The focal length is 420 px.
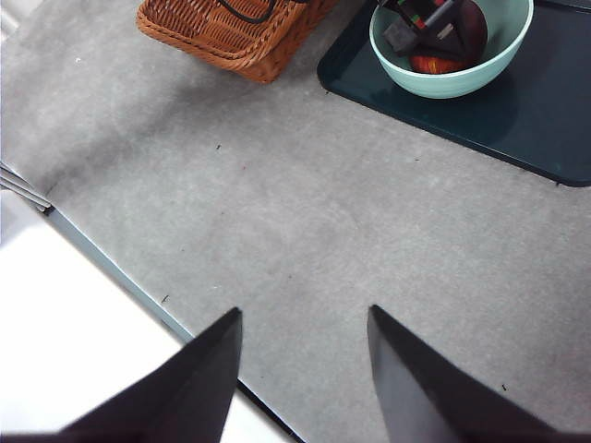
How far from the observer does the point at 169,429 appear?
0.239ft

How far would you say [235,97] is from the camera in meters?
0.447

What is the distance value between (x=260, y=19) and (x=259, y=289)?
0.298 metres

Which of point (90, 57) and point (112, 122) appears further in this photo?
point (90, 57)

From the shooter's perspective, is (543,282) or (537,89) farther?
(537,89)

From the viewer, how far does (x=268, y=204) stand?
37.7 centimetres

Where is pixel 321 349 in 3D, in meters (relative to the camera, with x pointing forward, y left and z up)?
(0.311, -0.014, -0.097)

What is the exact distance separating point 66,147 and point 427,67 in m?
0.420

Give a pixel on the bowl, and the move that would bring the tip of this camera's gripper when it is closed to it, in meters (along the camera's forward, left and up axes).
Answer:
(443,79), offset (0.181, -0.101, 0.132)

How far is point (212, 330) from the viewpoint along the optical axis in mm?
105

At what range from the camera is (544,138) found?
317 millimetres

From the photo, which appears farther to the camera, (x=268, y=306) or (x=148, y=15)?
(x=148, y=15)

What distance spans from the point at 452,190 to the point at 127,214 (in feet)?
1.028

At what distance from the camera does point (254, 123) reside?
42.4cm

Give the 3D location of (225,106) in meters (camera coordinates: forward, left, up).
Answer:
(0.446, 0.083, 0.122)

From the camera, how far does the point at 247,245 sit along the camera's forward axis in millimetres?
367

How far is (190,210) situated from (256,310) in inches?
4.97

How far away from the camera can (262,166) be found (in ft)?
1.305
